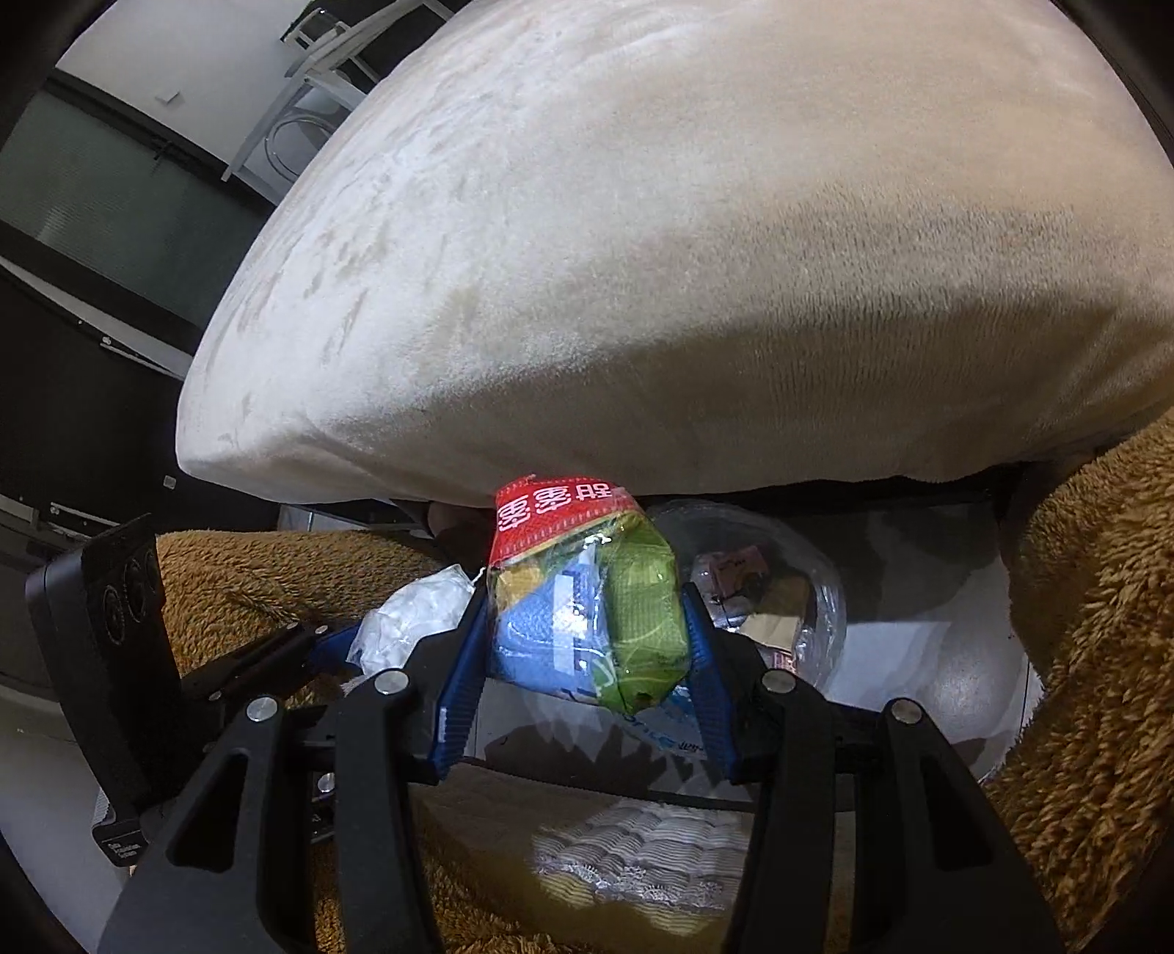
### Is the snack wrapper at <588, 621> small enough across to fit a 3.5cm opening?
No.

